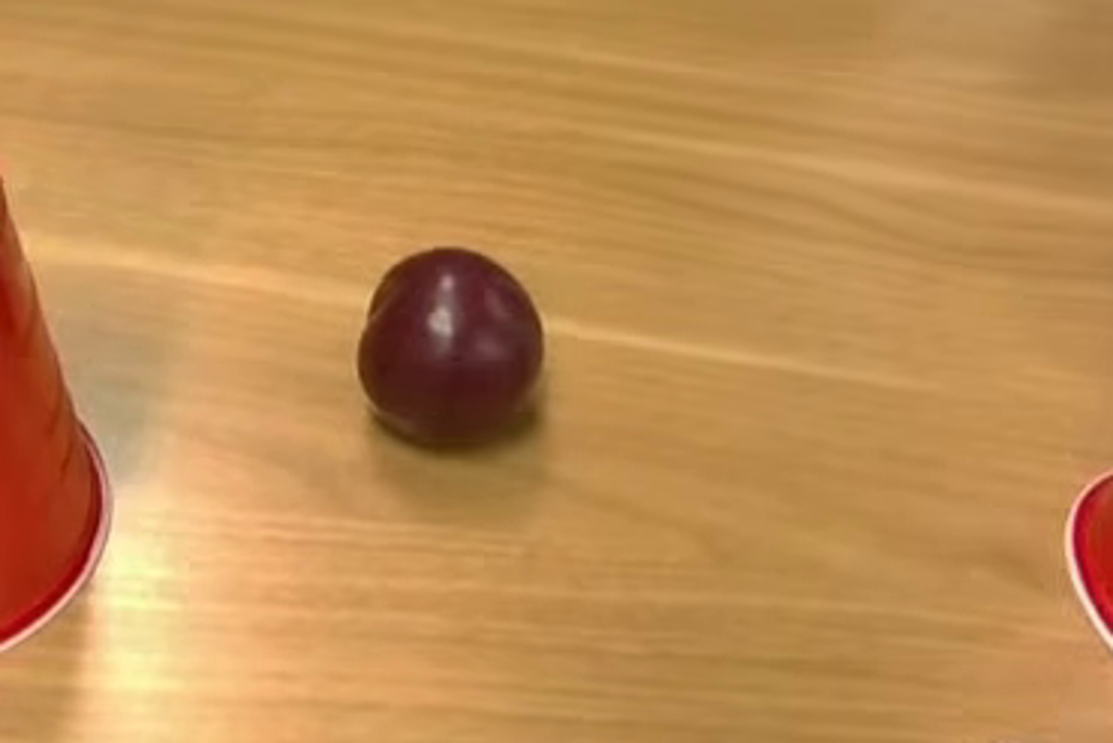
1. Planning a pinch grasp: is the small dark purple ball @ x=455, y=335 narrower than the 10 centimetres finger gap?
yes
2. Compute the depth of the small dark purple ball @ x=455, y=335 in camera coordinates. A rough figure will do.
31 centimetres
